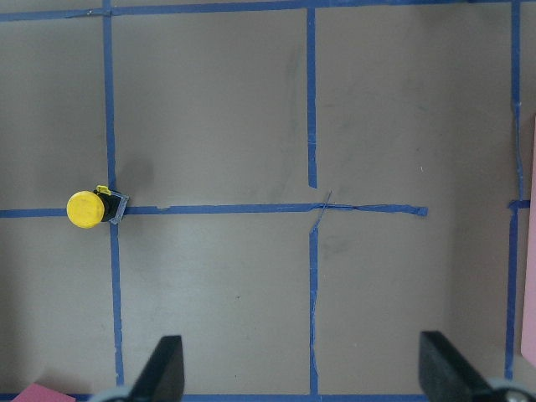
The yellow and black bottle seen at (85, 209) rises 7.8 cm from the table.
